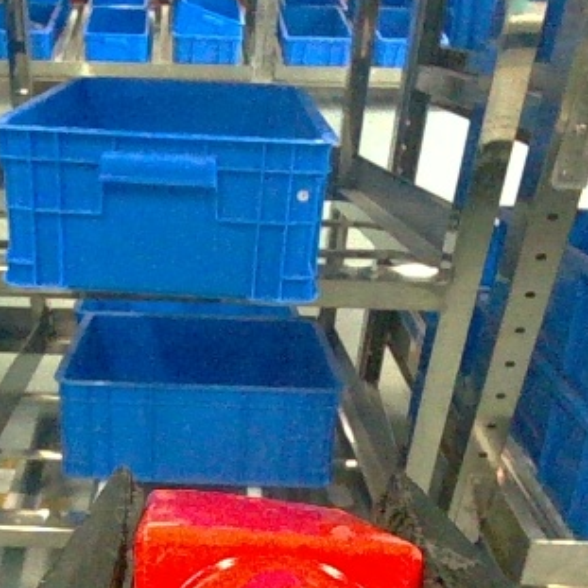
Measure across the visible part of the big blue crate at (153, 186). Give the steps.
True span ≈ 29.7 cm
Edges: (7, 179), (322, 196)
Span in pixels = √((322 − 7)² + (196 − 179)²) = 315 px
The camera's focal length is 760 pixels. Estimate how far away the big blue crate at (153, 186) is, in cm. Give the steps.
Depth = focal length × true span / span in pixels = 760 × 29.7 / 315 = 71.7 cm
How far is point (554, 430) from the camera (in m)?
1.02
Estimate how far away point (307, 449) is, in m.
1.14
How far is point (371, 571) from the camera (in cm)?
8.1
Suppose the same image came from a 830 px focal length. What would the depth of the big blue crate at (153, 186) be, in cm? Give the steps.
Depth = focal length × true span / span in pixels = 830 × 29.7 / 315 = 78.3 cm
